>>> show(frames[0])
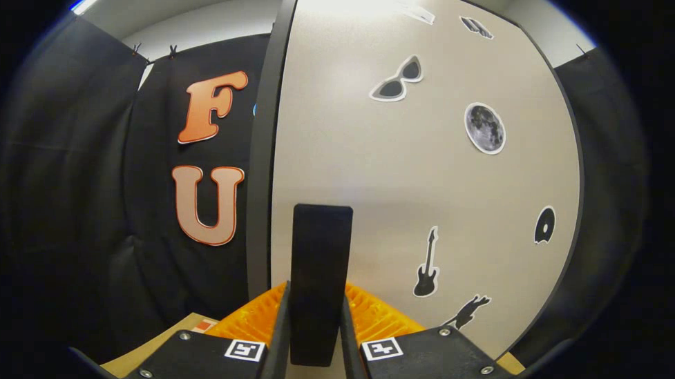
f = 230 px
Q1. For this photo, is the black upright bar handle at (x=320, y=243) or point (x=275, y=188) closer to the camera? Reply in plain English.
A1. The black upright bar handle at (x=320, y=243) is nearer the lens.

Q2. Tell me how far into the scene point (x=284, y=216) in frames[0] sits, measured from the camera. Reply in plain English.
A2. About 16.4 cm from the camera.

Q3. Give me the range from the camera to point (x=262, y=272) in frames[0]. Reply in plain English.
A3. Roughly 16.5 cm.

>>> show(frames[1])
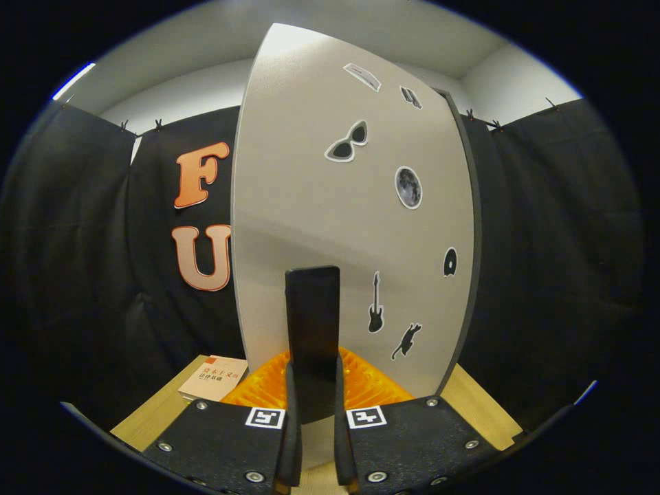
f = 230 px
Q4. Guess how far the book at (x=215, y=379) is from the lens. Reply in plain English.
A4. 49.2 cm.

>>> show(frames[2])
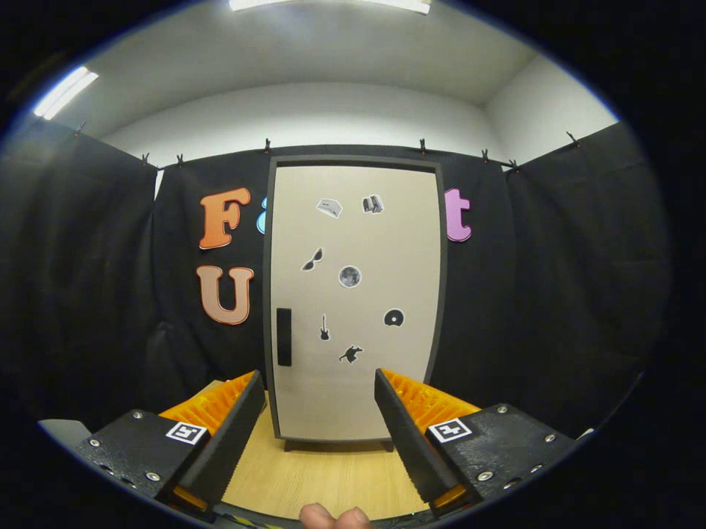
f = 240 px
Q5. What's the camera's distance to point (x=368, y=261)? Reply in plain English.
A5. Point (x=368, y=261) sits about 45.1 cm away.

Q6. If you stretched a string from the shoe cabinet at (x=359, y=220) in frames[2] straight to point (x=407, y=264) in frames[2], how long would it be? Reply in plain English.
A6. Roughly 13.1 cm.

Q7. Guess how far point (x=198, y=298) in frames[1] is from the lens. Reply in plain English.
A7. Roughly 79.3 cm from the viewpoint.

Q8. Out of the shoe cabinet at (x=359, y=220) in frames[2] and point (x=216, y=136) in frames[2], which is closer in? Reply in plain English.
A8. It's the shoe cabinet at (x=359, y=220) in frames[2].

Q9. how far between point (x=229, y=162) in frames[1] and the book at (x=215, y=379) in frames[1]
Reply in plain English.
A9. approx 88.8 cm

